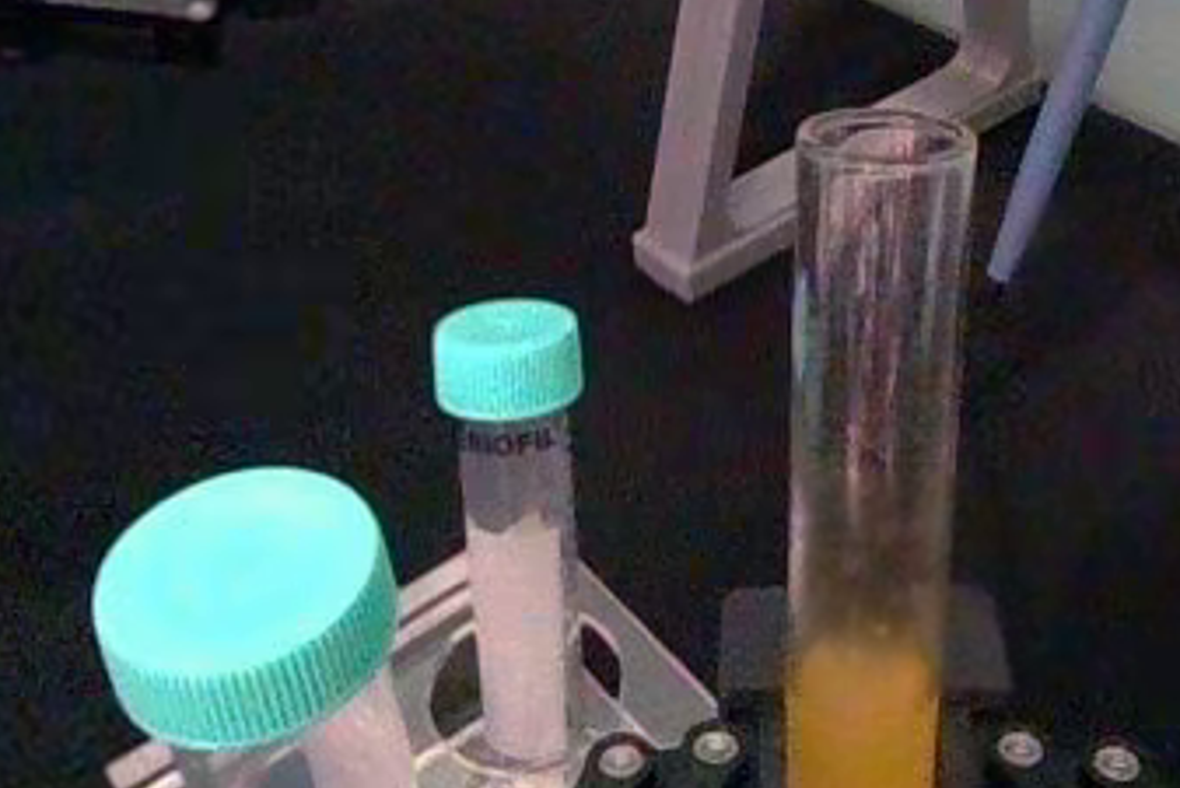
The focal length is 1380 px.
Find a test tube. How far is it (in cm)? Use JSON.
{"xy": [884, 208], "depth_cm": 11.7}
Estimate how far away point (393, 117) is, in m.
0.473
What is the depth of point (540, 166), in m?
0.450
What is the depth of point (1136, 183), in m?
0.445
